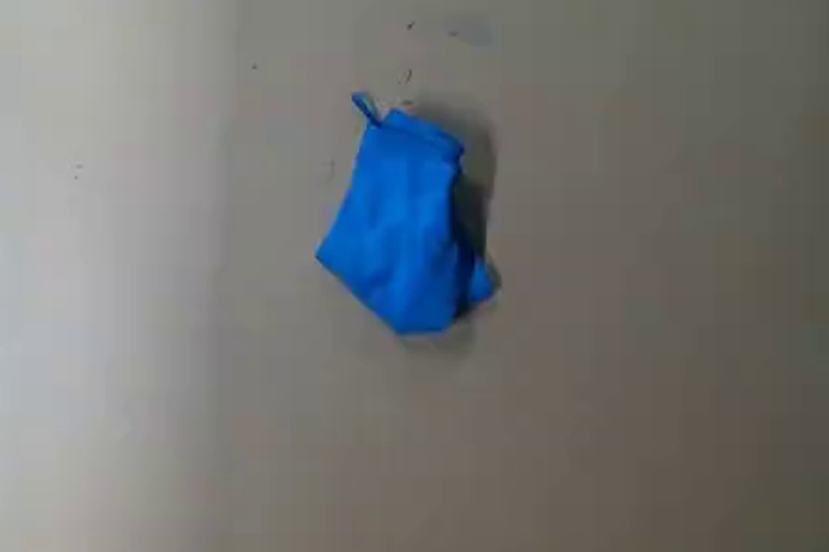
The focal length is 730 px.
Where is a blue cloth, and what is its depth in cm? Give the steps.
Pixel: (393, 246)
Edges: (391, 327), (439, 129)
Apparent span = sqrt((439 - 391)**2 + (327 - 129)**2) = 204 px
Real span ~ 15.2 cm
Distance from the camera = focal length * real span / apparent span = 730 * 15.2 / 204 = 54.4 cm
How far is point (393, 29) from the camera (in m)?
0.546
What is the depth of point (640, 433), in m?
0.615
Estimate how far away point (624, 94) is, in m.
0.558
